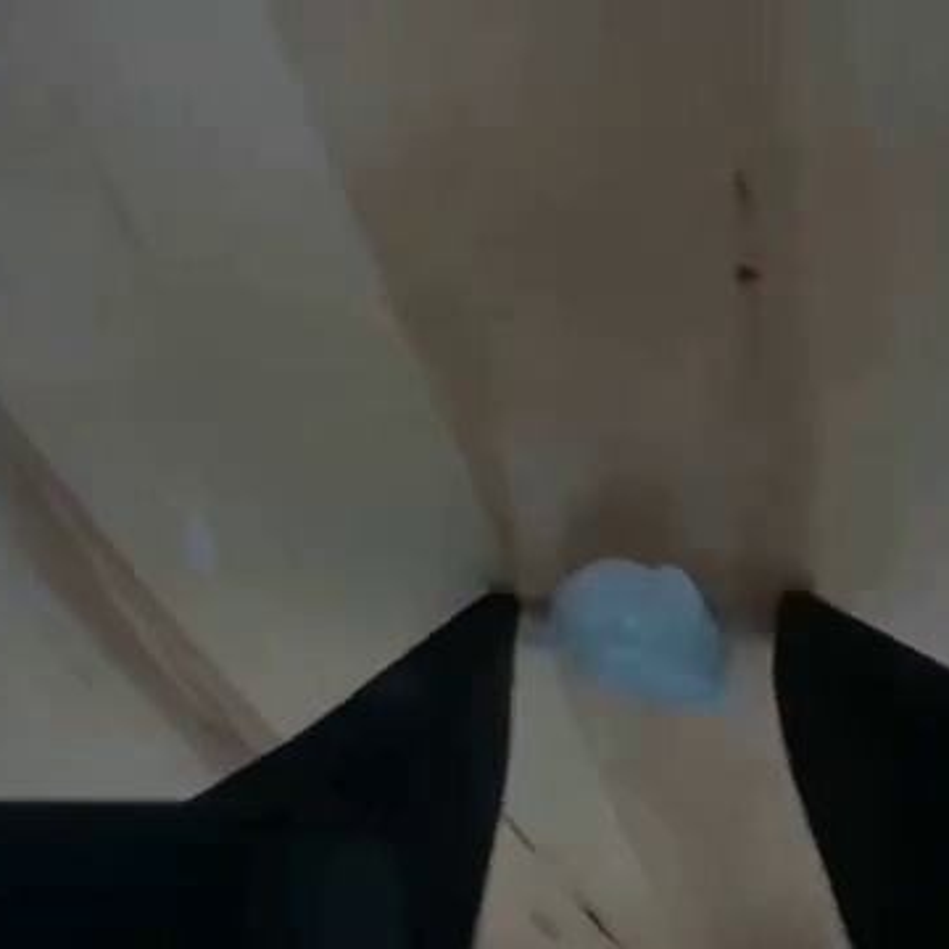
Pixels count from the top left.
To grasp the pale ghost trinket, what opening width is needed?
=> 21 millimeters
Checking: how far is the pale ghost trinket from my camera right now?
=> 97 millimeters
